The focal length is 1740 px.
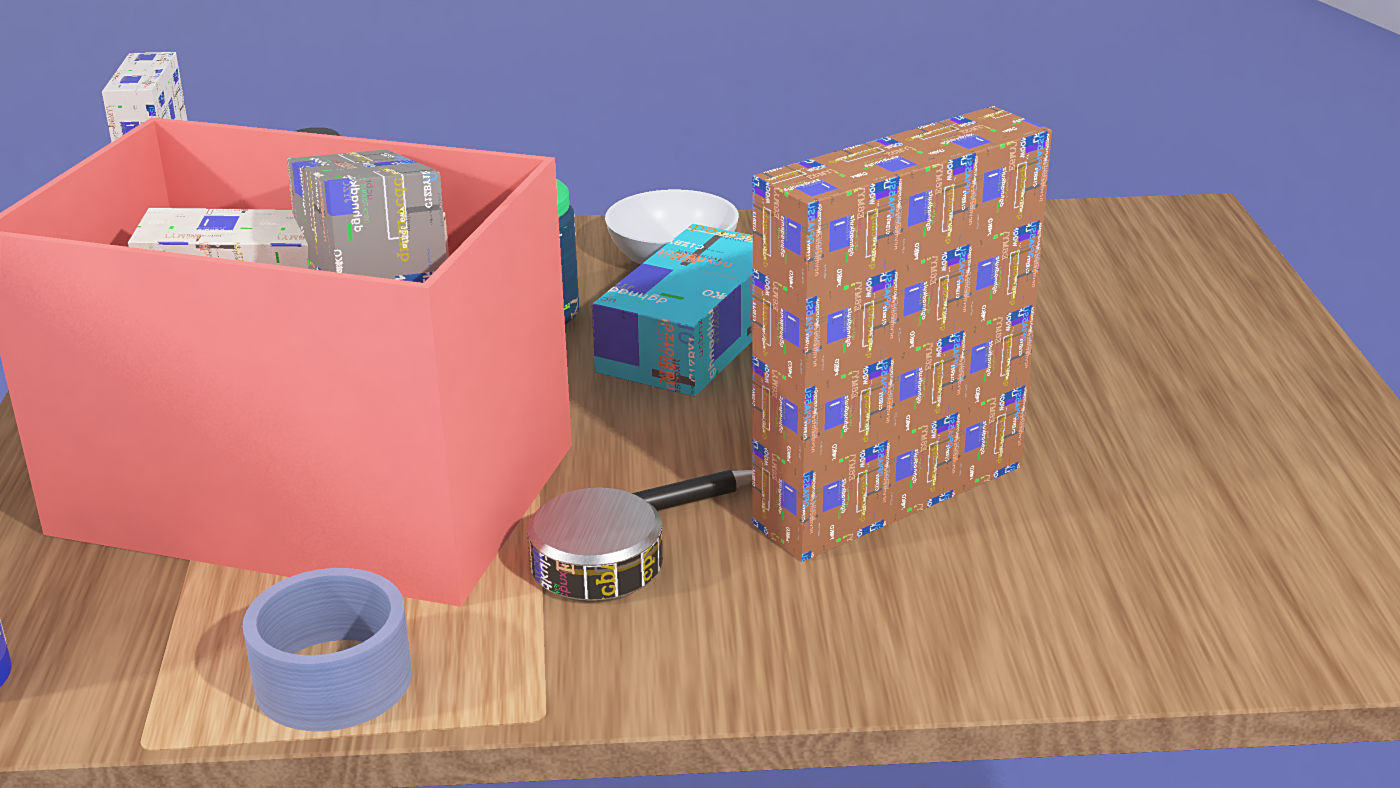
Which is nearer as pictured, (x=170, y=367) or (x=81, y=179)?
(x=170, y=367)

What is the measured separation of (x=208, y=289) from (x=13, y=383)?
0.18m

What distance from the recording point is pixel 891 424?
1118mm

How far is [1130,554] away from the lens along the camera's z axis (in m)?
1.12

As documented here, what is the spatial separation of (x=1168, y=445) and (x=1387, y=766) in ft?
4.02

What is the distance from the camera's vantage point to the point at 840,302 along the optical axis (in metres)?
1.04

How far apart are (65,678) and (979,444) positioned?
0.60 m

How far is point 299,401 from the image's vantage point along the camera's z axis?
1.04m

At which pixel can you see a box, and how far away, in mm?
(369,214), 1039 mm

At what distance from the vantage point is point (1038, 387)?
1315 mm

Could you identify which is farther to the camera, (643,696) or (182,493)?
(182,493)

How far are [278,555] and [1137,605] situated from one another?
21.22 inches

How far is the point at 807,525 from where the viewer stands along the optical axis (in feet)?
3.64

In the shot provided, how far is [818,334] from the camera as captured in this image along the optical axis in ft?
3.43

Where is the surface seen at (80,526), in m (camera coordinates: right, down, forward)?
(-0.407, 0.087, 1.146)

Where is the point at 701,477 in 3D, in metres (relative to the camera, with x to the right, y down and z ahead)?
(0.001, 0.057, 1.183)

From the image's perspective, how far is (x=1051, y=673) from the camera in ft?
3.35

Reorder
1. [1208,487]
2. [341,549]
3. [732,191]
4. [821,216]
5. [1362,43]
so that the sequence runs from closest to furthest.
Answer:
[821,216] → [341,549] → [1208,487] → [732,191] → [1362,43]
